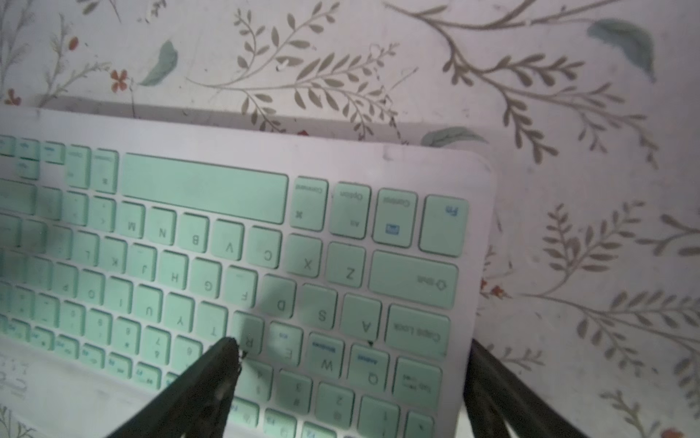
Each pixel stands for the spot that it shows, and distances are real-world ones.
Estimate the distance that separates the spot at pixel (268,385) and the spot at pixel (345,345). Round it. Don't use digits. Four centimetres.
Could you work out the distance between the spot at pixel (189,288) and the spot at pixel (129,178)? Round it. Don't use digits. Six centimetres.
Of the spot at pixel (129,178) and the spot at pixel (362,182), which has the smaller depth? The spot at pixel (362,182).
Report the depth value at the spot at pixel (189,288). Round it. Don't use digits. Eleven centimetres.
please estimate depth for the spot at pixel (345,345)
Round it. Don't use digits. Ten centimetres.
What distance is there between the spot at pixel (273,316) and the spot at pixel (189,295)? Round it. Don't use digits. Four centimetres.
The spot at pixel (268,385) is how far from the camera? Round it. Don't use digits. Ten centimetres.
camera to the spot at pixel (189,295) distance pls
Round it. Don't use digits. Eleven centimetres.
